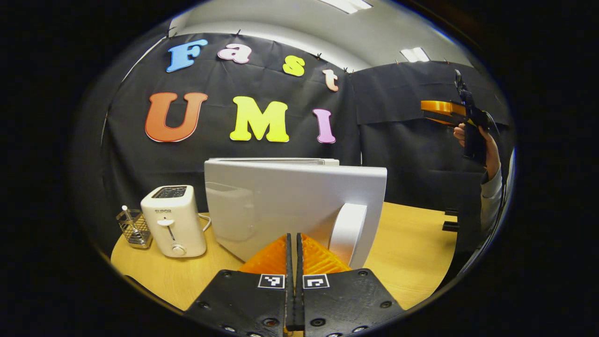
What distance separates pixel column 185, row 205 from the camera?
22.3cm.
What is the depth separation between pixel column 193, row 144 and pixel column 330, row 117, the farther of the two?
48.5cm.
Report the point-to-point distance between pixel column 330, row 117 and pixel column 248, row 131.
62.7cm.
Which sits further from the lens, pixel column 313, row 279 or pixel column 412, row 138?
Pixel column 412, row 138.
